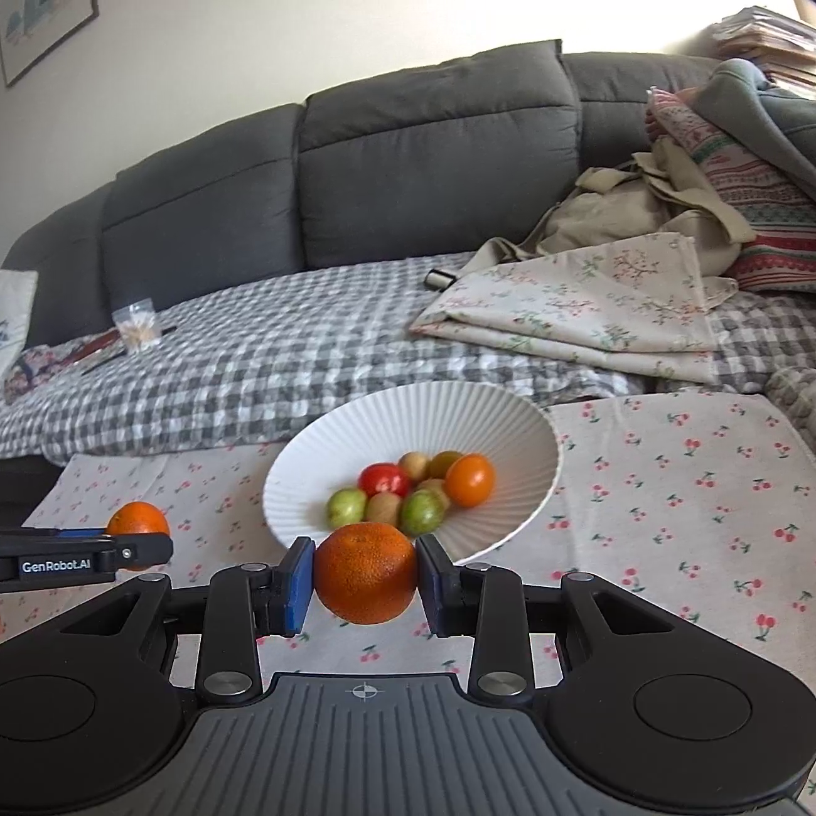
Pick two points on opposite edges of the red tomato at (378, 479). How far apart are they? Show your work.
True span ≈ 3.7 cm
Edges: (357, 480), (409, 479)
Span in the image = √((409 - 357)² + (480 - 479)²) = 52 px
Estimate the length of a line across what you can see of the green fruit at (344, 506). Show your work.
True span ≈ 2.8 cm
Edges: (327, 512), (366, 500)
Span in the image = √((366 - 327)² + (512 - 500)²) = 41 px
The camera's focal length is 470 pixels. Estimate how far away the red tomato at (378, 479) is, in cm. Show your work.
Depth = focal length × true span / span in the image = 470 × 3.7 / 52 = 33.4 cm
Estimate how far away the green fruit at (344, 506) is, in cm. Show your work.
Depth = focal length × true span / span in the image = 470 × 2.8 / 41 = 32.1 cm
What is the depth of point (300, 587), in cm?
10.7
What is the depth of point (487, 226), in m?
0.76
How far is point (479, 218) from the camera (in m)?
0.76
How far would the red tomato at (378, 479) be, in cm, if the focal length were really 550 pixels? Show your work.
Depth = focal length × true span / span in the image = 550 × 3.7 / 52 = 39.1 cm
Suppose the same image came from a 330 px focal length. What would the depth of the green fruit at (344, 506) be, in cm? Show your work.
Depth = focal length × true span / span in the image = 330 × 2.8 / 41 = 22.5 cm
